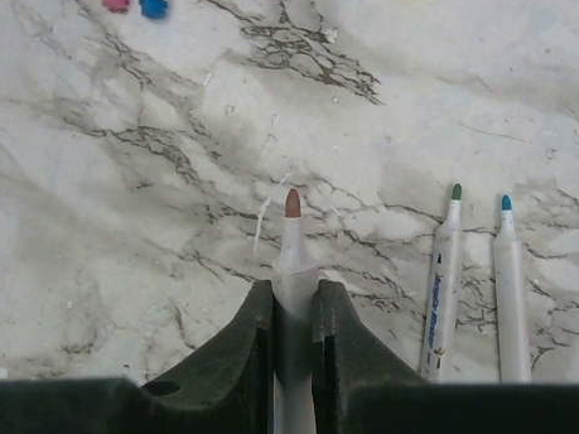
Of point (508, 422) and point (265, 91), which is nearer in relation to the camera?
point (508, 422)

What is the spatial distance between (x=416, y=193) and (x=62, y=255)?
0.167 meters

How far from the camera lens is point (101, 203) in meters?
0.236

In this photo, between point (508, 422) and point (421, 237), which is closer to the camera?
point (508, 422)

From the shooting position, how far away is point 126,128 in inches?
9.22

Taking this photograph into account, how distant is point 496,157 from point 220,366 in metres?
0.178

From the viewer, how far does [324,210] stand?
226 mm

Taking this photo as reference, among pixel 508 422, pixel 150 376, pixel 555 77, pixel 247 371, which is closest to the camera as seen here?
pixel 508 422

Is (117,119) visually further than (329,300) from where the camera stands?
Yes

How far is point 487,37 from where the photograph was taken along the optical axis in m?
0.217

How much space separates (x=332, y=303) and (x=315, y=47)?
14.3 centimetres

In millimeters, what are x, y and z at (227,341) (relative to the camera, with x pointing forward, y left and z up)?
(97, 12, -24)

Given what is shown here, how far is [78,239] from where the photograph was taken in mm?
238

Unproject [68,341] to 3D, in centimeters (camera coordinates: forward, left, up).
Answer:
(23.9, 10.4, -5.9)

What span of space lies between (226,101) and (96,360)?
136mm

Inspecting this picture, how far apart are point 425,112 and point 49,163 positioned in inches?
6.88

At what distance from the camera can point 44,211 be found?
239 millimetres

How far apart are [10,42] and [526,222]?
0.823 ft

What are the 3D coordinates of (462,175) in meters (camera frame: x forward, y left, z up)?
(0.220, -0.078, 0.018)

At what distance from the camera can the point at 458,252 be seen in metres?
0.211

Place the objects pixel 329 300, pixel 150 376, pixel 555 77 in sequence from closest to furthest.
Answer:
1. pixel 329 300
2. pixel 555 77
3. pixel 150 376

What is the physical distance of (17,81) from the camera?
9.40 inches

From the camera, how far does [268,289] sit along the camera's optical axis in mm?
134
